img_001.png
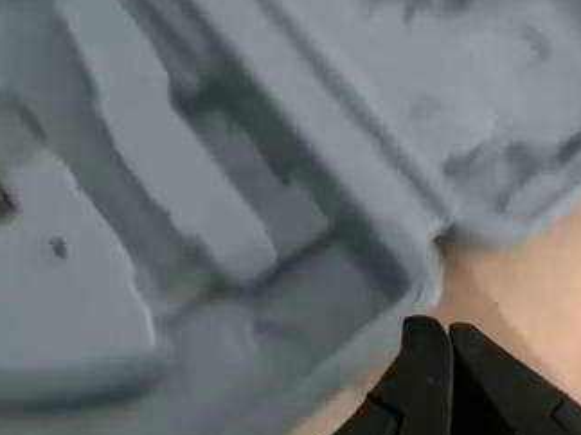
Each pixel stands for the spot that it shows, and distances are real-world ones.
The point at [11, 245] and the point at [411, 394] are 99 millimetres apart.
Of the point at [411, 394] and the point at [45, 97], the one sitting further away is the point at [45, 97].
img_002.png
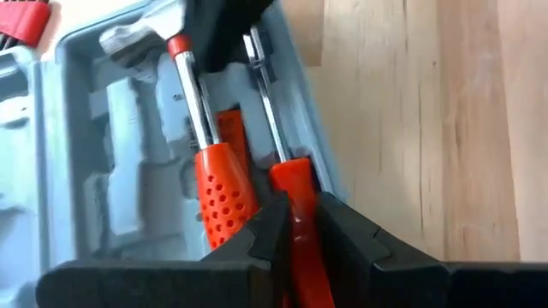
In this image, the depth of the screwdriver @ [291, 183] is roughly 103 millimetres.
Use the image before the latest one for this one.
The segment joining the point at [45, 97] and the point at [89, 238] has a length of 42 millimetres.
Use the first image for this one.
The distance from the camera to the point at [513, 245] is 151 millimetres.
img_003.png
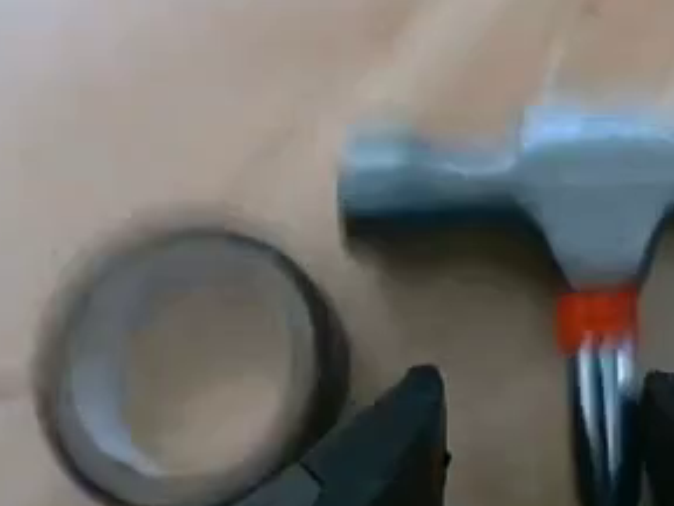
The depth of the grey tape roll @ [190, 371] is 116 millimetres.
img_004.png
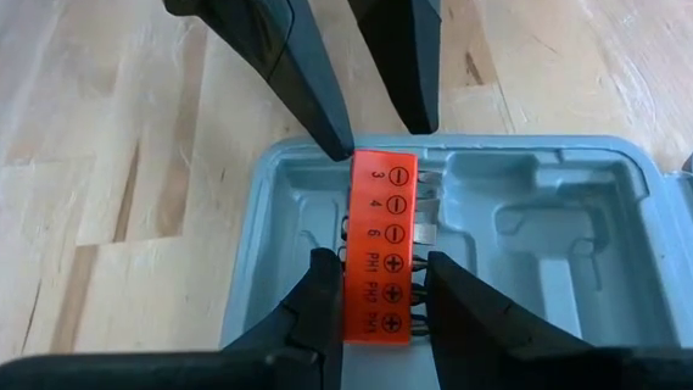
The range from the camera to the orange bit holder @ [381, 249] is 109 millimetres.
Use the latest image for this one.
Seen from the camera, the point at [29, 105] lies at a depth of 190 millimetres.
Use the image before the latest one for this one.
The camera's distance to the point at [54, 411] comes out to 112 millimetres.
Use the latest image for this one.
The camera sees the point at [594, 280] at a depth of 124 millimetres.
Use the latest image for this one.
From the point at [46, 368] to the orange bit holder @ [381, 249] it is 83 millimetres.
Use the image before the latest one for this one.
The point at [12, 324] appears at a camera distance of 126 millimetres.
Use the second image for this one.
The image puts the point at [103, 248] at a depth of 115 millimetres.
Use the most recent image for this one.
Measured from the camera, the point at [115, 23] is 212 millimetres away.
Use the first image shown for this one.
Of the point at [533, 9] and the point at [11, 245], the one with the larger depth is the point at [533, 9].
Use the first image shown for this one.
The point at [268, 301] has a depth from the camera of 143 millimetres.
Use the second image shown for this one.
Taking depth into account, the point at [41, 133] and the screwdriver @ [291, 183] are 110 millimetres apart.
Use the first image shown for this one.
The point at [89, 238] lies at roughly 138 millimetres from the camera.
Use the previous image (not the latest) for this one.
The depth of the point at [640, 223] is 96 millimetres.
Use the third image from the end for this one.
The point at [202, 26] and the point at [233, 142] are 49 millimetres apart.
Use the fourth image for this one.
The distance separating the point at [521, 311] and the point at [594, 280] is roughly 70 millimetres.
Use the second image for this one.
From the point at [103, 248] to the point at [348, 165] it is 112 millimetres.
